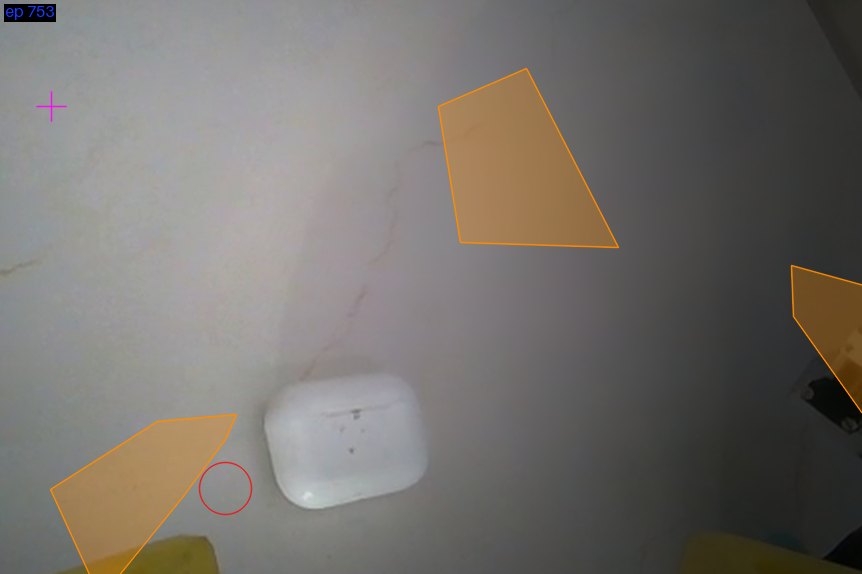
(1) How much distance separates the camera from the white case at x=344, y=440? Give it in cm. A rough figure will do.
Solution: 27 centimetres
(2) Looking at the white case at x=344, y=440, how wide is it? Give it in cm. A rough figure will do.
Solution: 6 centimetres
